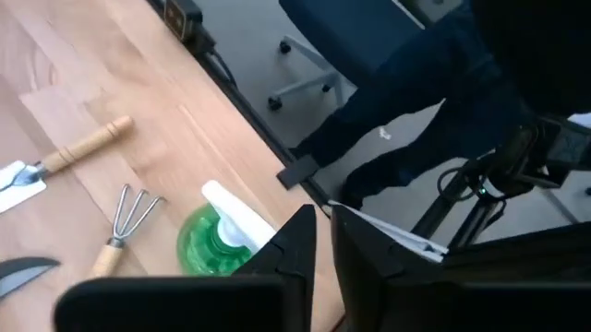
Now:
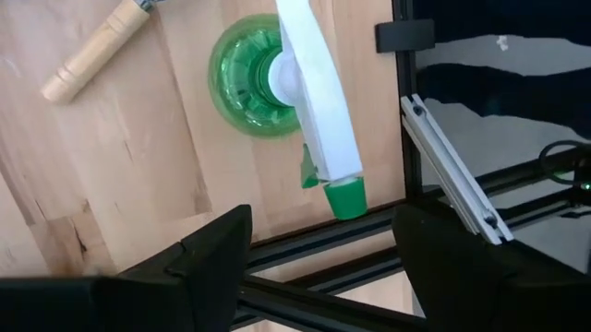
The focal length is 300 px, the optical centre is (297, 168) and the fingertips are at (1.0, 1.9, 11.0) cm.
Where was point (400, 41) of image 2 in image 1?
[298, 176]
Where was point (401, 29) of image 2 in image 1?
[293, 169]
